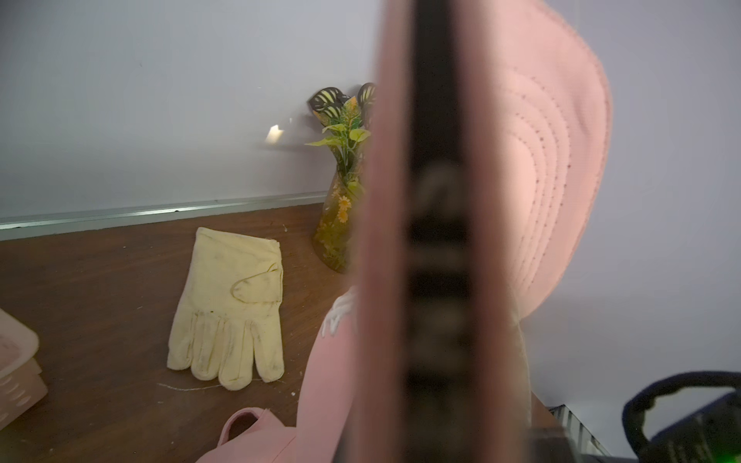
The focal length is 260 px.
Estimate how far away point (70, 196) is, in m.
0.347
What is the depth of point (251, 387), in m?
0.331
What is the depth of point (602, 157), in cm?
10.1
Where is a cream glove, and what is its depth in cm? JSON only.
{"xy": [227, 320], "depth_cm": 35.5}
